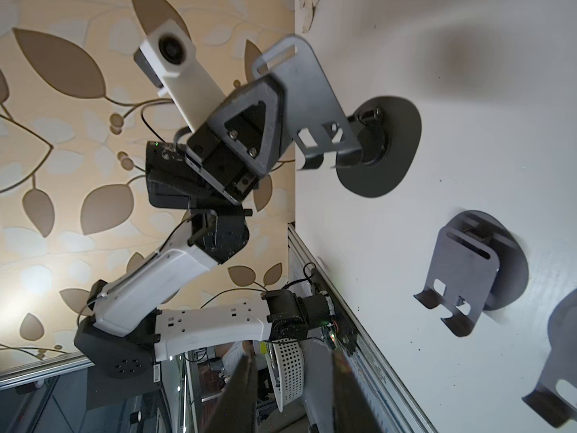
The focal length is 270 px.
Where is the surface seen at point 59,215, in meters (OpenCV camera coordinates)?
(-0.552, -0.003, 0.646)

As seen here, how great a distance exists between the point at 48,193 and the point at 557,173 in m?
0.864

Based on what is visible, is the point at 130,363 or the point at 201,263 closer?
the point at 201,263

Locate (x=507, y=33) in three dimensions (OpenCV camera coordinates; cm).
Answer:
(16.4, -12.8, 19.7)

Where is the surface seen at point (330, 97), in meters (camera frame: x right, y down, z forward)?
(0.028, -0.072, 0.174)

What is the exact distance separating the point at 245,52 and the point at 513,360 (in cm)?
69.6

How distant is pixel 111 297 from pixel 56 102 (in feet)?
1.470

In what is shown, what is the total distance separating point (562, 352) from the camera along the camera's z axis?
17.6cm

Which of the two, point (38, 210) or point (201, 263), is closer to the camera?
point (201, 263)

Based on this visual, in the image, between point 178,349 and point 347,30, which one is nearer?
point 347,30

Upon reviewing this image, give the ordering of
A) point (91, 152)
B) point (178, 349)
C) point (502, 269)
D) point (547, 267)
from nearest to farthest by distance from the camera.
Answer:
point (547, 267) < point (502, 269) < point (178, 349) < point (91, 152)

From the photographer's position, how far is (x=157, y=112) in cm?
62.5

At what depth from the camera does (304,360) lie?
0.819 metres

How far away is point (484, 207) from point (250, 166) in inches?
8.28

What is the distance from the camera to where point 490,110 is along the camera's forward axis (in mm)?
216

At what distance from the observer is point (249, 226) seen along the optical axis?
804mm

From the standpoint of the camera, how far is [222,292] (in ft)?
2.828

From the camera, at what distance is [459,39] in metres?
0.232

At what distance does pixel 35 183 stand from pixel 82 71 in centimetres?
25.9

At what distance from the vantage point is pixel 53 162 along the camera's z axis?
23.76 inches

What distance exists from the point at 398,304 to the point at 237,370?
0.335 m

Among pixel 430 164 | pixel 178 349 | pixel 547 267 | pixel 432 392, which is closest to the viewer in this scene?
pixel 547 267

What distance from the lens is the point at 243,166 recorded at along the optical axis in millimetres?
248
